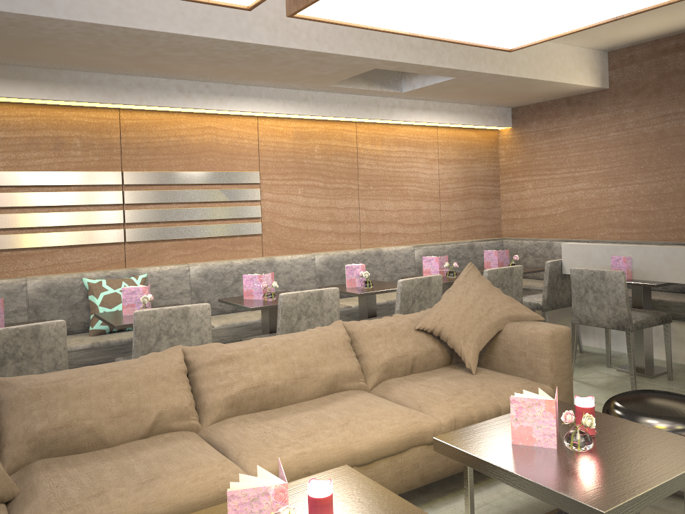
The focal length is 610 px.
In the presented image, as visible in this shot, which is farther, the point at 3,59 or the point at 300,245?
the point at 300,245

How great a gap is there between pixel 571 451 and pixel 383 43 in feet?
9.21

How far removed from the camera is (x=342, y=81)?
4778 mm

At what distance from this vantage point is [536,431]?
206 cm

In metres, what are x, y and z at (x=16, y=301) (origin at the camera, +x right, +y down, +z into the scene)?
(-2.03, 0.27, 3.82)

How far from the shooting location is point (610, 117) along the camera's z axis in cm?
529

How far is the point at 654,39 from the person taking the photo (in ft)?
16.0

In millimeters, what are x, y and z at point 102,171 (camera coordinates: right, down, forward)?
(-1668, -593, 4205)

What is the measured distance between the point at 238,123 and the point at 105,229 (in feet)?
4.27

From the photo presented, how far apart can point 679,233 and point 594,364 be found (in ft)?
4.38

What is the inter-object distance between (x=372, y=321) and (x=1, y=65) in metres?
2.78

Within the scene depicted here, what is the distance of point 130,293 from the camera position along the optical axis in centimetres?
350

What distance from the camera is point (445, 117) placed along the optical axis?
18.7 ft

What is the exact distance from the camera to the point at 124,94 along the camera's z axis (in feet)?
13.4

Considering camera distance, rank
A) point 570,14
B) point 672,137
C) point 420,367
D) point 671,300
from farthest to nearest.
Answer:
point 672,137 > point 671,300 > point 420,367 > point 570,14

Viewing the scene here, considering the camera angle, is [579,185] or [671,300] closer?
[671,300]

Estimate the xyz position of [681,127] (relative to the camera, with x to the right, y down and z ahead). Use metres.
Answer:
(2.70, -1.03, 4.79)

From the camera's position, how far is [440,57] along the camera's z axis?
4.19m

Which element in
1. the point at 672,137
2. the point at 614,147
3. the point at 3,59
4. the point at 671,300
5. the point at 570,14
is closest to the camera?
the point at 570,14

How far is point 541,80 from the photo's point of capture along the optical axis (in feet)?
15.7

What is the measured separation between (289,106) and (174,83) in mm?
934

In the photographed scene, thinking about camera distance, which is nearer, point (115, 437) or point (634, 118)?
point (115, 437)

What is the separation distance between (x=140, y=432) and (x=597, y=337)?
13.0ft
